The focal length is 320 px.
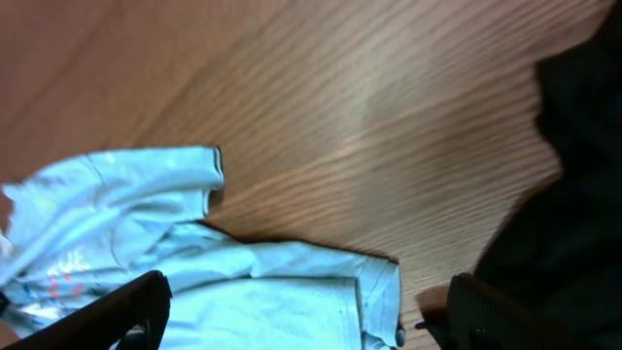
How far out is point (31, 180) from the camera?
41.2cm

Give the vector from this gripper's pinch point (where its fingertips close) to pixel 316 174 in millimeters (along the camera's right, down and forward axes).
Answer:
(7, -34, 184)

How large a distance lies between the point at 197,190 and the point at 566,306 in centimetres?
30.9

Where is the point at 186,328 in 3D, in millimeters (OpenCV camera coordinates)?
(-152, 193, 391)

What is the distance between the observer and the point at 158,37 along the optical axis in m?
0.293

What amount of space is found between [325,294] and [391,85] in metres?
0.191

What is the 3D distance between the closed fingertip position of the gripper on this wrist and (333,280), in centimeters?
20.8

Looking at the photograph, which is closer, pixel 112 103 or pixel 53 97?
pixel 112 103

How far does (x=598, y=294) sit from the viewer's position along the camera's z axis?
0.656 feet

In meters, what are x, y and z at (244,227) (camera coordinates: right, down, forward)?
(-0.065, 0.055, 0.321)

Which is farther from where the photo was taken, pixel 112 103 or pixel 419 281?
pixel 112 103

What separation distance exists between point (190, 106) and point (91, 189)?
0.188m

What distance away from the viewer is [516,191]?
0.757ft

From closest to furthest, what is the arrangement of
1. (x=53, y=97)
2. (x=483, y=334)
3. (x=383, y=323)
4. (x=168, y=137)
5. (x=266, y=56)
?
1. (x=483, y=334)
2. (x=266, y=56)
3. (x=383, y=323)
4. (x=168, y=137)
5. (x=53, y=97)

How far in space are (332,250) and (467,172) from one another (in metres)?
0.134

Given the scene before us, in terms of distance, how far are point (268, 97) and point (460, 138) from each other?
15.8cm

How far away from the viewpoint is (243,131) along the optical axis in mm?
291

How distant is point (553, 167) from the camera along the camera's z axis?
0.219m

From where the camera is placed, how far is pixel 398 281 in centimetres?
28.0

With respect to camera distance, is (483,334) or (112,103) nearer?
(483,334)

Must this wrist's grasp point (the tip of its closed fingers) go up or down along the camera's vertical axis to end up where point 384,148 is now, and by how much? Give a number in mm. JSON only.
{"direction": "up", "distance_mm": 55}

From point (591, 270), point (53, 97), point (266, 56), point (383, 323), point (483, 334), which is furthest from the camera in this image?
point (53, 97)

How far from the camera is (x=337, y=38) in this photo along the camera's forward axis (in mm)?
242

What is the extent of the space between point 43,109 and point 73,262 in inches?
8.10

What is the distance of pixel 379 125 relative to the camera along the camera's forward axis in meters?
0.250

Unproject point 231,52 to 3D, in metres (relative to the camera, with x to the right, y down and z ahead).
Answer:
(-0.066, -0.106, 0.273)

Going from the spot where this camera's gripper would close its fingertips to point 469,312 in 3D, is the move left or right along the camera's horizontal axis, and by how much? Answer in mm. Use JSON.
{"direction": "right", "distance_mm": 43}
